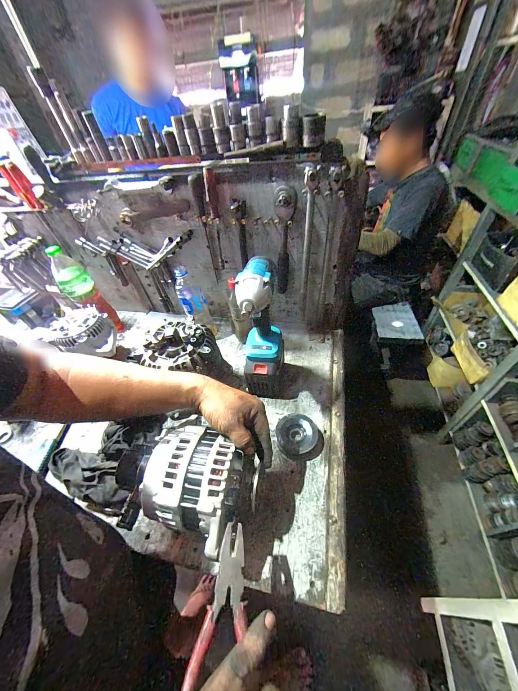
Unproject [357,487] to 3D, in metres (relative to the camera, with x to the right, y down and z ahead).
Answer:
(0.539, 0.780, 1.386)

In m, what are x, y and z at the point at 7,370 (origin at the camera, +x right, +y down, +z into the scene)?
(-0.283, 0.028, 0.284)

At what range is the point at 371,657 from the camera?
3.074ft

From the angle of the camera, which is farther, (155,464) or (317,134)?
(317,134)

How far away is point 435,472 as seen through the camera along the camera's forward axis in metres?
1.24

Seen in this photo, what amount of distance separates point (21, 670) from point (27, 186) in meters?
0.78

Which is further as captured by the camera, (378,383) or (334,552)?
(378,383)

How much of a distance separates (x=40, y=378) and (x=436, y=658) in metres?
1.43

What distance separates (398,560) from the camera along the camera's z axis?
111.4cm

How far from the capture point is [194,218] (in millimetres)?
575

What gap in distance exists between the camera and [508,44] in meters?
1.07

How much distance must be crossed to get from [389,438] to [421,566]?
558mm

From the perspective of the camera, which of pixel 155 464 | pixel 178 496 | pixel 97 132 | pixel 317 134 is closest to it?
pixel 178 496

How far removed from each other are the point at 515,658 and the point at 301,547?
25.26 inches

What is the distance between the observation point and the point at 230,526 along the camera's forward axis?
315mm

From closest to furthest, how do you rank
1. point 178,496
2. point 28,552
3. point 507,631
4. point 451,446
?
1. point 28,552
2. point 178,496
3. point 507,631
4. point 451,446

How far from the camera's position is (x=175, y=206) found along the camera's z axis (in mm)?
563

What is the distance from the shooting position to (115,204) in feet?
1.94

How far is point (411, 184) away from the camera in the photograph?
1.09 m

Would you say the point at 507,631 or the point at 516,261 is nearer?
the point at 507,631

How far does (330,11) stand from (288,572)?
3030mm

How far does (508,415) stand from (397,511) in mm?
673

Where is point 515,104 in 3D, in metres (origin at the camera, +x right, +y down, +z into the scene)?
(1.279, -1.203, 1.260)
